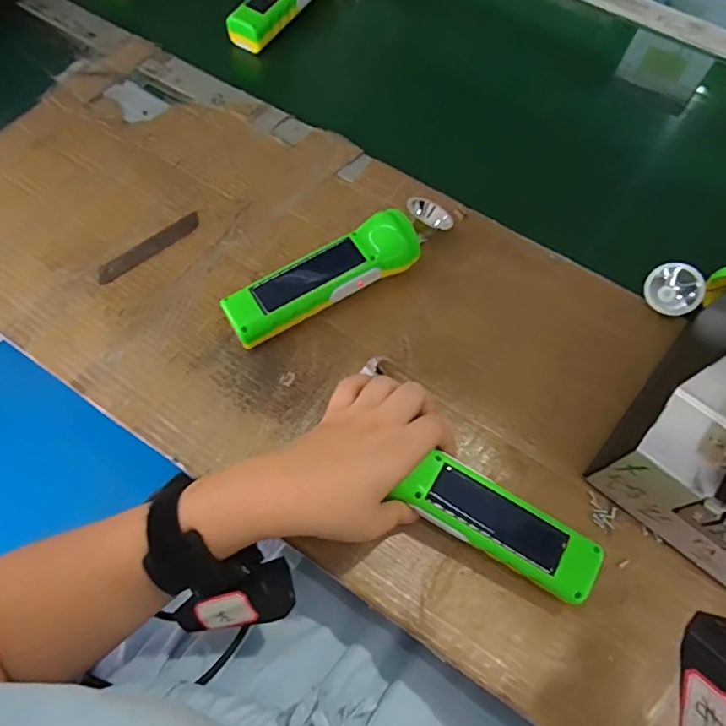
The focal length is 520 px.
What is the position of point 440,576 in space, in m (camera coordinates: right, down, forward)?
(0.052, 0.145, 0.355)

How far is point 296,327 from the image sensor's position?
1.406 ft

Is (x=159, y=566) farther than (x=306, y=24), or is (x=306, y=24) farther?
(x=306, y=24)

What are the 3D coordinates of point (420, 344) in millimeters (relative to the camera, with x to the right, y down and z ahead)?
(48, -16, 434)

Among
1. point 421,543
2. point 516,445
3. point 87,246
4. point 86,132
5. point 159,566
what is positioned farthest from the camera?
point 86,132

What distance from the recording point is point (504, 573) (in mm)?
360

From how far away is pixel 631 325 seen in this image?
0.446 metres

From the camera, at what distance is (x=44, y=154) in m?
0.510

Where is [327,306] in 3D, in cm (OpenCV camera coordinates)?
(-3.0, -4.6, 43.1)

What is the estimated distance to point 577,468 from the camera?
39.3 cm

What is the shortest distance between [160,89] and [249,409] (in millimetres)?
371

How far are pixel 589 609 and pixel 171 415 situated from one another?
32.5 cm

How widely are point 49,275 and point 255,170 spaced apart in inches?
8.01

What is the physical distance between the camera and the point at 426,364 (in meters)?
0.429

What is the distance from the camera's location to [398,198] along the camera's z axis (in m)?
0.499

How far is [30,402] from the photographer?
1306mm

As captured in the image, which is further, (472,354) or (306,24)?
(306,24)

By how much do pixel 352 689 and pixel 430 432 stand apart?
0.605 feet

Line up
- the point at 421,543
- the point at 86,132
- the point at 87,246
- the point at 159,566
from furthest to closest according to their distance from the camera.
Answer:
the point at 86,132
the point at 87,246
the point at 421,543
the point at 159,566

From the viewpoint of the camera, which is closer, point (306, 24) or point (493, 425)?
point (493, 425)

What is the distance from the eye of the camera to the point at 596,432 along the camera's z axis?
40.5 cm

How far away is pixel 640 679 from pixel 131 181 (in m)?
0.565

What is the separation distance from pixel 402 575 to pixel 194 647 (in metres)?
0.154
